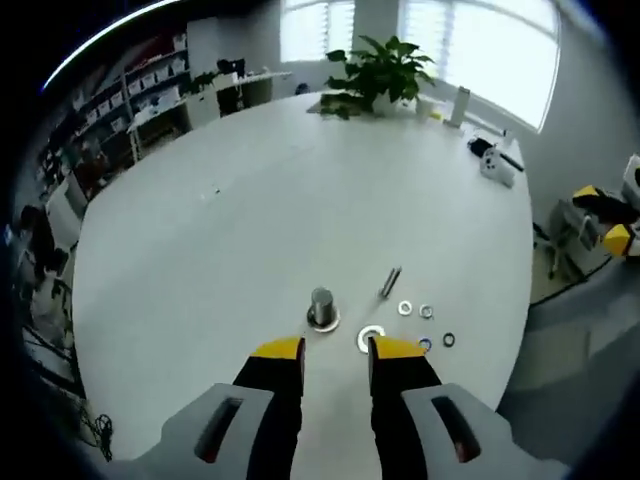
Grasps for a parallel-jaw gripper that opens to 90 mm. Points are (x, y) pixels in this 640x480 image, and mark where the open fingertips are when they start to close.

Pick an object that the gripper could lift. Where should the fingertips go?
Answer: [[300, 312], [346, 307]]

